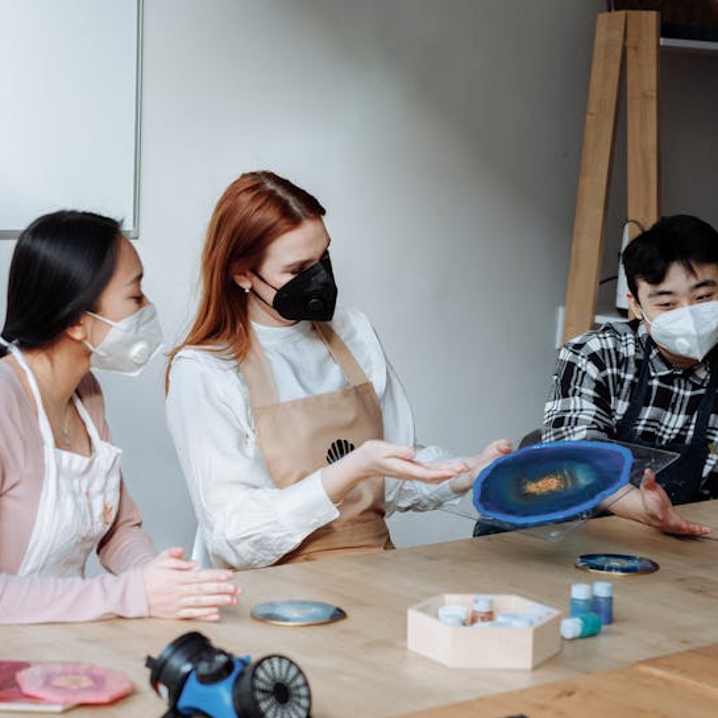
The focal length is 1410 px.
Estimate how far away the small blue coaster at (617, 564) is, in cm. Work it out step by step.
Opposite edges: (575, 562), (659, 565)
True size ≈ 13.6 cm
Size in pixels = sqrt((659 - 575)^2 + (565 - 562)^2) = 84 px
Distance from the camera = focal length * true size / size in pixels = 1410 * 13.6 / 84 = 228.3 cm
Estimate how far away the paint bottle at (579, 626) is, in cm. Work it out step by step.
Opposite edges: (560, 630), (602, 623)
True size ≈ 5.7 cm
Size in pixels = sqrt((602 - 560)^2 + (630 - 623)^2) = 43 px
Distance from the camera = focal length * true size / size in pixels = 1410 * 5.7 / 43 = 186.9 cm
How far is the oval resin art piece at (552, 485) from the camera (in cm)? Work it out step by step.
Opposite edges: (472, 495), (632, 470)
True size ≈ 26.0 cm
Size in pixels = sqrt((632 - 472)^2 + (495 - 470)^2) = 162 px
Distance from the camera = focal length * true size / size in pixels = 1410 * 26.0 / 162 = 226.3 cm
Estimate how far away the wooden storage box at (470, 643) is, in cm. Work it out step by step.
Opposite edges: (405, 633), (561, 633)
True size ≈ 19.3 cm
Size in pixels = 561 - 405 = 156 px
Distance from the camera = focal length * true size / size in pixels = 1410 * 19.3 / 156 = 174.4 cm
